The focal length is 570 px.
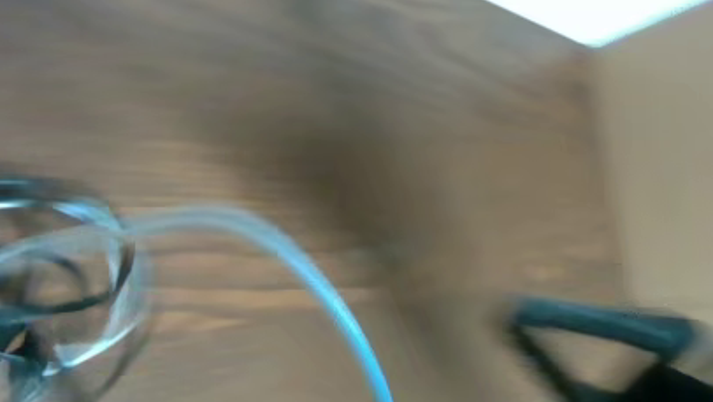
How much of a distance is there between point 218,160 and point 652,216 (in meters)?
0.658

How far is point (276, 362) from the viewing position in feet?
1.374

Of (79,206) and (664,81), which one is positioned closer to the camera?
(79,206)

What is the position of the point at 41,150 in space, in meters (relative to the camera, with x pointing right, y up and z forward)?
(-0.183, 0.029, 0.347)

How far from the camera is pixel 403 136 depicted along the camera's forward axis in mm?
571

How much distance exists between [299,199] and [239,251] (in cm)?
7.3

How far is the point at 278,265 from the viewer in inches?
17.24

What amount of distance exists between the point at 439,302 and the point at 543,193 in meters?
0.270

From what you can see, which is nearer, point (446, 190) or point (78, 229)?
point (78, 229)

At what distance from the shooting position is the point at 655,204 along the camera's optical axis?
0.803m

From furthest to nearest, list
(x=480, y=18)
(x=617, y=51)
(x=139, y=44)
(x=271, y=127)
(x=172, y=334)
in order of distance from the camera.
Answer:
1. (x=617, y=51)
2. (x=480, y=18)
3. (x=271, y=127)
4. (x=139, y=44)
5. (x=172, y=334)

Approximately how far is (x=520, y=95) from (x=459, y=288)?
304 millimetres

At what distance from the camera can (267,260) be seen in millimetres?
433

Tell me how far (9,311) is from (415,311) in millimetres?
326

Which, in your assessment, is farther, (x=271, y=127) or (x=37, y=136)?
(x=271, y=127)

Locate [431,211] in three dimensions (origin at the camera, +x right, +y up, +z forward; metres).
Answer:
(0.076, -0.011, 0.574)

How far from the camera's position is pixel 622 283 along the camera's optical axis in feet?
2.742

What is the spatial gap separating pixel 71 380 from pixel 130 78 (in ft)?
0.641

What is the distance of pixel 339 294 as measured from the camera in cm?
47.3

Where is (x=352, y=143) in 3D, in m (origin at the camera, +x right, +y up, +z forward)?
(-0.003, 0.051, 0.522)

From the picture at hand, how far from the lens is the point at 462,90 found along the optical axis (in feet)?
2.164

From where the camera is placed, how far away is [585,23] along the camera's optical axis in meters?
0.845

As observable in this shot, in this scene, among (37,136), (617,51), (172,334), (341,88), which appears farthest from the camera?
(617,51)
